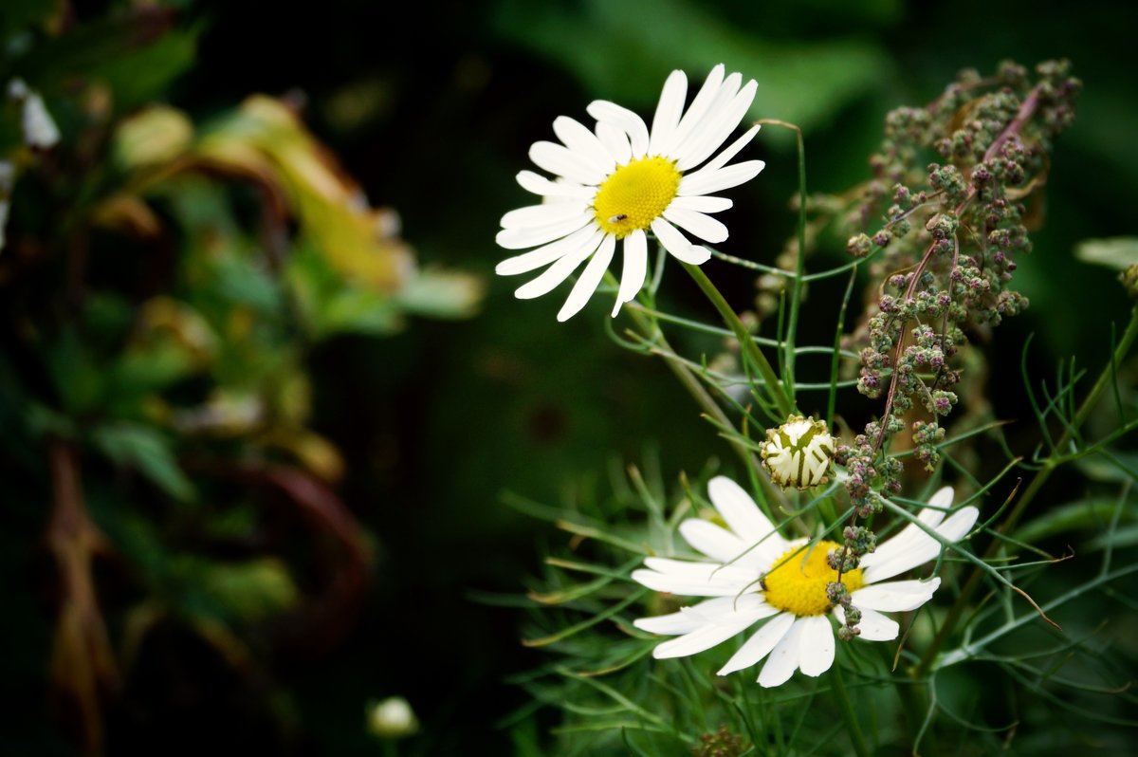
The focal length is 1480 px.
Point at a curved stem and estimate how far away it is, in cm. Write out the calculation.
Position in the image: (744, 342)
Opposite edges: (689, 263), (791, 412)
Apparent size = √((791 - 689)² + (412 - 263)²) = 181 px
Actual size ≈ 2.2 cm
Distance from the camera = focal length · actual size / apparent size = 1480 · 2.2 / 181 = 18.0 cm
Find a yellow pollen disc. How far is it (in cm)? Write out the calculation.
Position in the image: (806, 580)
Opposite edges: (763, 593), (859, 569)
Apparent size = √((859 - 763)² + (593 - 569)²) = 99 px
Actual size ≈ 1.2 cm
Distance from the camera = focal length · actual size / apparent size = 1480 · 1.2 / 99 = 17.9 cm
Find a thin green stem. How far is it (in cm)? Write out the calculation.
Position in the image: (798, 260)
Opposite edges: (791, 403), (796, 125)
Apparent size = √((796 - 791)² + (403 - 125)²) = 278 px
Actual size ≈ 3.6 cm
Distance from the camera = focal length · actual size / apparent size = 1480 · 3.6 / 278 = 19.2 cm
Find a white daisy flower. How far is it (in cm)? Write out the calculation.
Position in the image: (786, 585)
Opposite edges: (636, 622), (971, 527)
Apparent size = √((971 - 636)² + (622 - 527)²) = 348 px
Actual size ≈ 4.3 cm
Distance from the camera = focal length · actual size / apparent size = 1480 · 4.3 / 348 = 18.3 cm
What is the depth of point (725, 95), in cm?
17.8
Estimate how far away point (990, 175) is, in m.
0.171
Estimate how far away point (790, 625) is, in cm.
17.8
